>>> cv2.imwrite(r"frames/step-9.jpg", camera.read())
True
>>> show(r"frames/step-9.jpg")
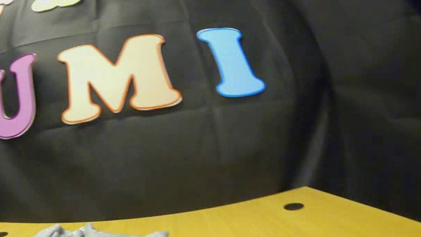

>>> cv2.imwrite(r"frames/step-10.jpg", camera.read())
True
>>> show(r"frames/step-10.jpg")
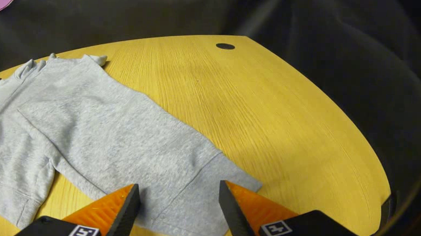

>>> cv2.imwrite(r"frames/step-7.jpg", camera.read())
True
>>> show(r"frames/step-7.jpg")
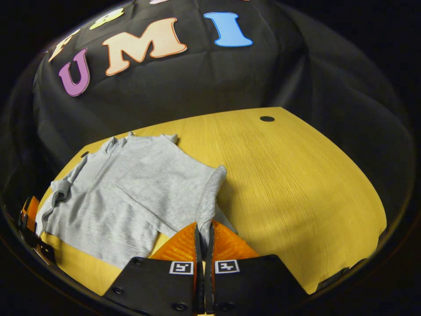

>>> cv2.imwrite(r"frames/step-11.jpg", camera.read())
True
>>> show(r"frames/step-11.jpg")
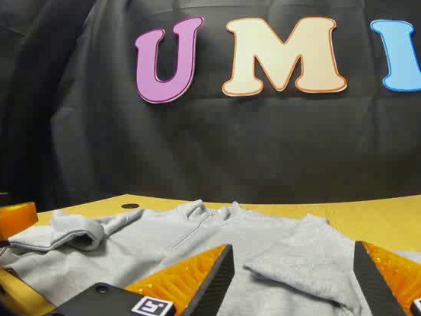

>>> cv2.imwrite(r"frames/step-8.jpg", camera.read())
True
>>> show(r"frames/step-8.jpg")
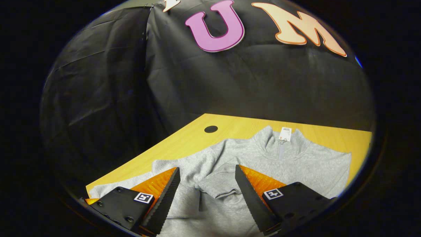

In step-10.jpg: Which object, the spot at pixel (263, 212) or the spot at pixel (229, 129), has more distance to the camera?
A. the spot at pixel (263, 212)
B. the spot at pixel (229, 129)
B
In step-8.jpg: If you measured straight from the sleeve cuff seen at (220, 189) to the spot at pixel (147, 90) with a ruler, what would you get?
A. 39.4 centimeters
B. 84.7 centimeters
B
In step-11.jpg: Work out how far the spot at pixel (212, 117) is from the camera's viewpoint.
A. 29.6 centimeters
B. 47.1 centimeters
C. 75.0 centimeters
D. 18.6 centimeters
C
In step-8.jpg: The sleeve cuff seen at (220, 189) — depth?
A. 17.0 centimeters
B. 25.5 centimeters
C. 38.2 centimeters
A
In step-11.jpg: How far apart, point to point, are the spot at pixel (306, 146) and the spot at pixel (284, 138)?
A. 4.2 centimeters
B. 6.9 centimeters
B
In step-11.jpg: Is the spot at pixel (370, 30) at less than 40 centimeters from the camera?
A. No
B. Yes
A
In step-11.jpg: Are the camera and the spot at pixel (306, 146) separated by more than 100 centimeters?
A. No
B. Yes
A
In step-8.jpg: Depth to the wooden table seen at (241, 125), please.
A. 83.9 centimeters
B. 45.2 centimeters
B
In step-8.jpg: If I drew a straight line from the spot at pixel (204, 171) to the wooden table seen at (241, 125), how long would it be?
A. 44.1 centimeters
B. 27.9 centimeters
B
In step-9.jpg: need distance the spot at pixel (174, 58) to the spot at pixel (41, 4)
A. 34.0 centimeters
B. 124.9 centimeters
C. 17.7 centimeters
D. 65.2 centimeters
D
